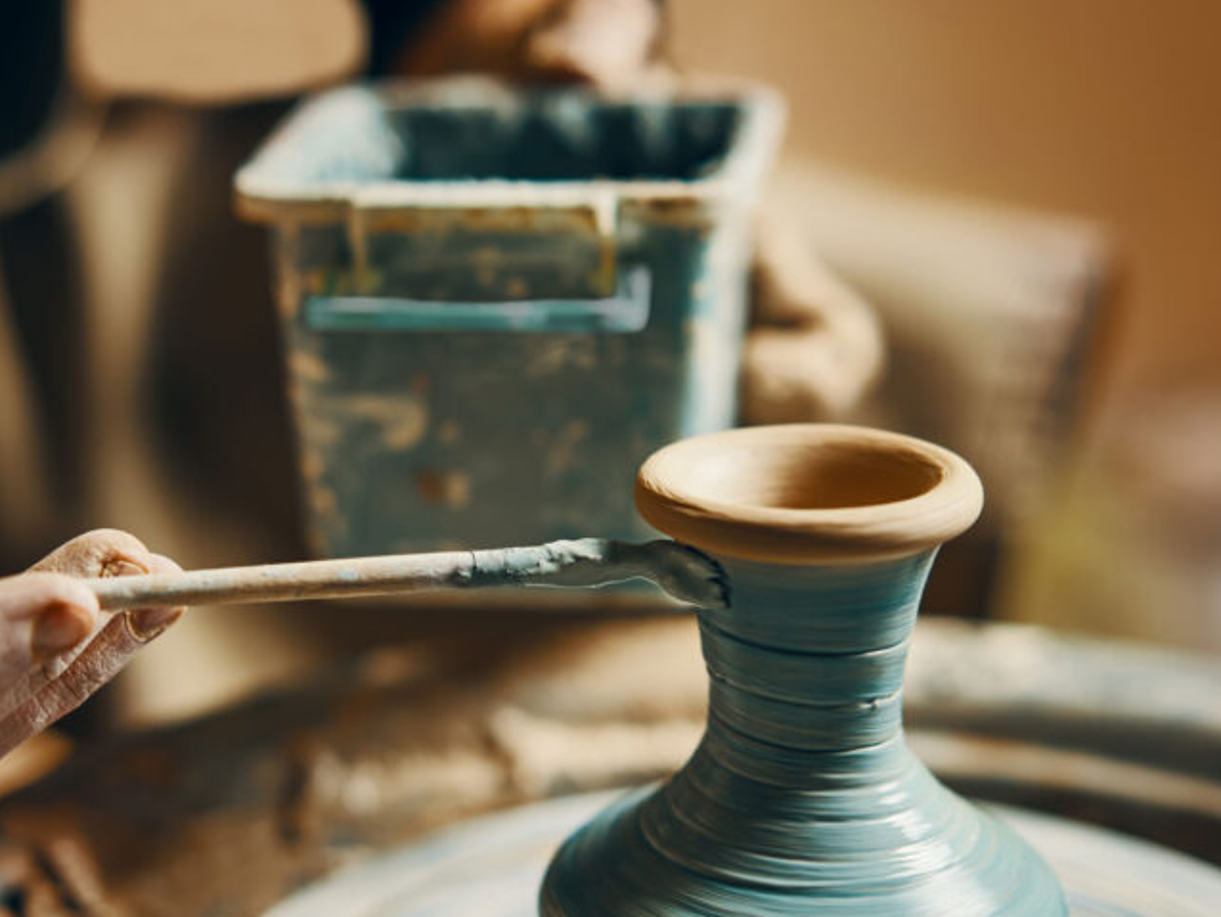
Operator: I want the one farther from the camera, the ceramic vase at 802,808 or the plastic tub at 504,299.
Robot: The plastic tub.
Operator: is the camera less than 300 mm away from the paintbrush at 310,586
Return a boolean.
Robot: False
Operator: Quick one: depth of the point at 860,820? Report lengths in mm. No need to be exact.
Robot: 513 mm.
Operator: How far is the paintbrush at 310,586 from the plastic tub at 504,299? Report lengths in mm. No need to be exact.
Robot: 158 mm.
Operator: Could you estimate how far the point at 1197,822 is from the camera? Report lengths in mm. No need to be exact.
Robot: 661 mm.
Operator: Checking: how far is the point at 297,207 from my camera right now? Report lengths in mm. No need to be exact.
Robot: 601 mm.
Operator: How far from the camera would you say the point at 578,79 is? Report lengths in mm. No need to be exact.
Robot: 731 mm.
